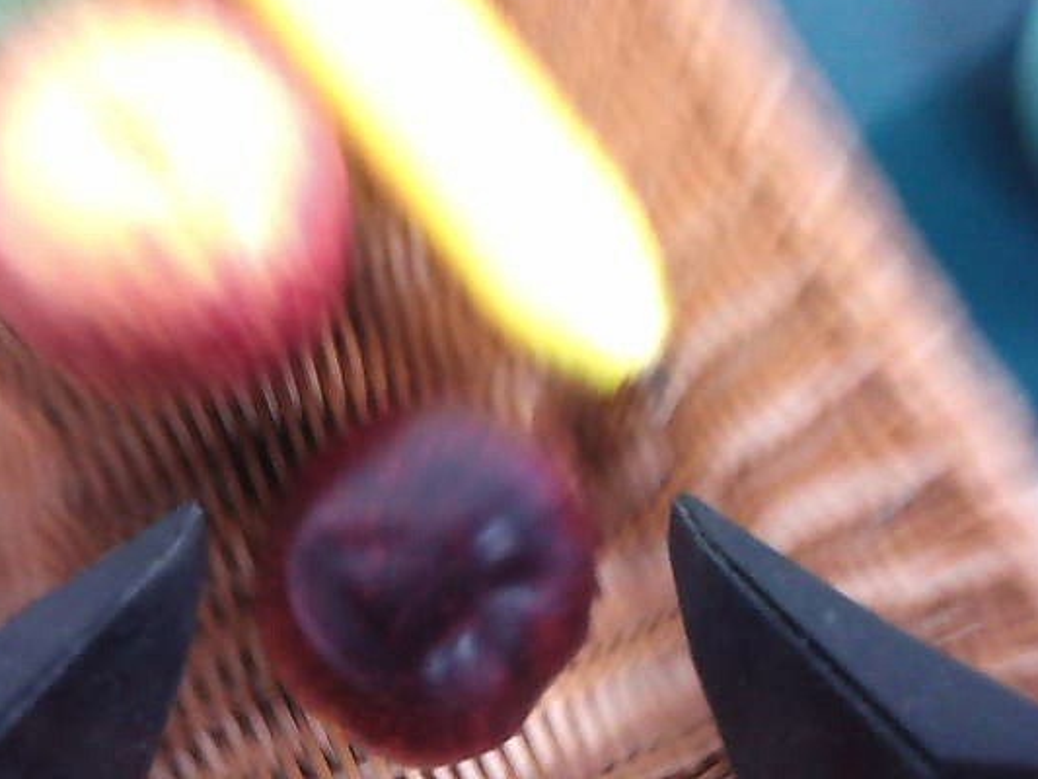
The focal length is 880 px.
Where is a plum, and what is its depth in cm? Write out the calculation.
Location: (439, 604)
Opposite edges: (325, 719), (534, 440)
Size in the image = √((534 - 325)² + (719 - 440)²) = 349 px
Actual size ≈ 5.7 cm
Distance from the camera = focal length × actual size / size in the image = 880 × 5.7 / 349 = 14.4 cm
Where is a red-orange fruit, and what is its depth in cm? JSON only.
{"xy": [143, 185], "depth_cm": 15.0}
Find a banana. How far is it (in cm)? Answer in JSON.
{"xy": [446, 115], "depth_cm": 18.7}
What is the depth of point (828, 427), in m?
0.171
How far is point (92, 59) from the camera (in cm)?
16.1
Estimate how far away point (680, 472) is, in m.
0.204
